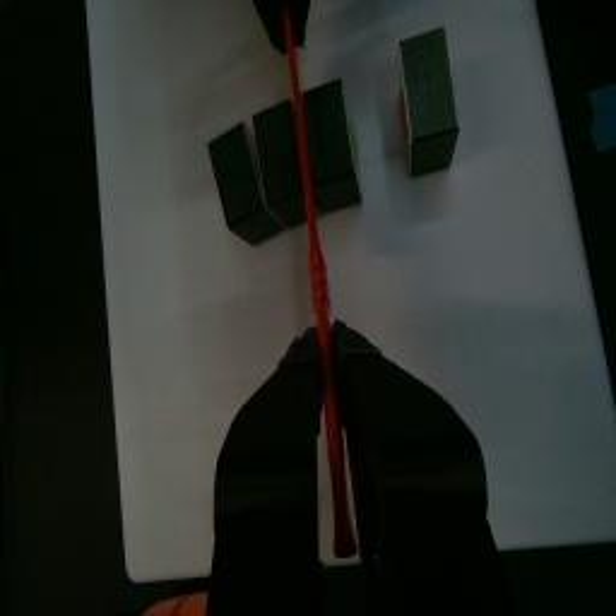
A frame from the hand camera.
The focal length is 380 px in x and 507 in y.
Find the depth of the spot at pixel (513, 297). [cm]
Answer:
Approx. 18.9 cm.
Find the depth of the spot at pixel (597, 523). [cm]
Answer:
Approx. 17.6 cm.
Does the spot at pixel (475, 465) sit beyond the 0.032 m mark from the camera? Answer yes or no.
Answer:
Yes.
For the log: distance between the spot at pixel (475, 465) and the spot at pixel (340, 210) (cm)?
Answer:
Approx. 15.6 cm.
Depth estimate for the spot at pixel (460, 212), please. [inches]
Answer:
Approx. 7.8 in.
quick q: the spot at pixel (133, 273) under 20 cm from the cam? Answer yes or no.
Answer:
No.
